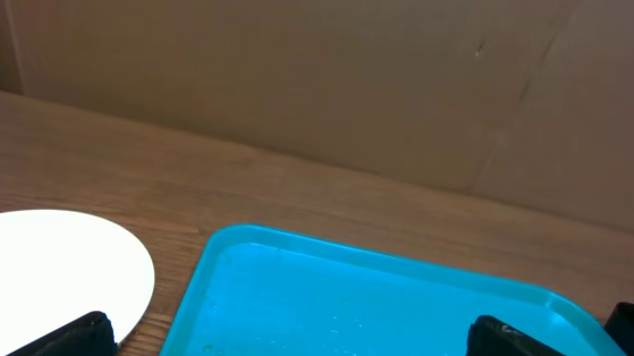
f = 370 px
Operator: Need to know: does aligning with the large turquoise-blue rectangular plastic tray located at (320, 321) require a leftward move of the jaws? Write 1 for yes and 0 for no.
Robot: 0
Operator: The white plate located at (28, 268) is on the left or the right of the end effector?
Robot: Easy: left.
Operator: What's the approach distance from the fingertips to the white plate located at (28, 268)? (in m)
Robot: Estimated 0.171 m.
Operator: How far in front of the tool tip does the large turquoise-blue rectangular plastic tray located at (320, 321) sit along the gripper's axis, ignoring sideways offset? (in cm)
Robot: 17.0 cm in the pointing direction.
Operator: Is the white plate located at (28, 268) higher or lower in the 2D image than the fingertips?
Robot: In the 2D image, the white plate located at (28, 268) appears higher than the fingertips.
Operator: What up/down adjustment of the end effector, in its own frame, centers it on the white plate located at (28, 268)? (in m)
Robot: Move 0.107 m down.
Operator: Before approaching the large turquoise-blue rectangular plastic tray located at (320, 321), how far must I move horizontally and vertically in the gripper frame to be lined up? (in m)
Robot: It's 0.026 m right and 0.161 m down.
